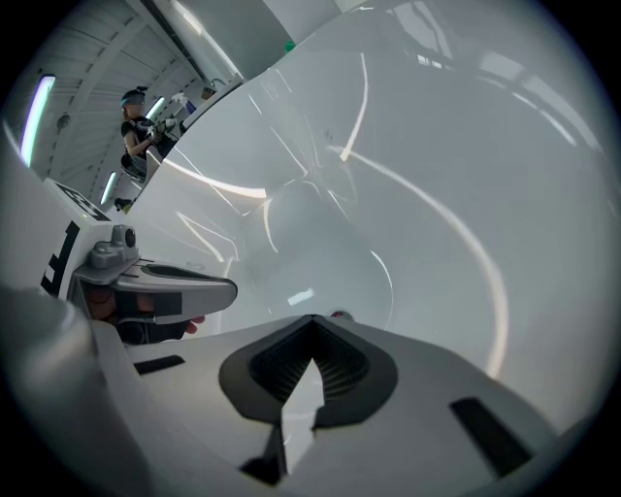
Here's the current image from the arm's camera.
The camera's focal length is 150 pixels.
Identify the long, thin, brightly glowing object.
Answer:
It is a tube-shaped light.
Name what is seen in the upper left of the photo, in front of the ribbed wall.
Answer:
a person wearing a cap
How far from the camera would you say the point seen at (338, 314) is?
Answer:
0.32 m
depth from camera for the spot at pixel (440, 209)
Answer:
0.14 m
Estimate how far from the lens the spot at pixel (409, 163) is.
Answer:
0.15 m
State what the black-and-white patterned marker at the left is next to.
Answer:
The black-and-white marker is next to a grey device with a rounded, elongated end.
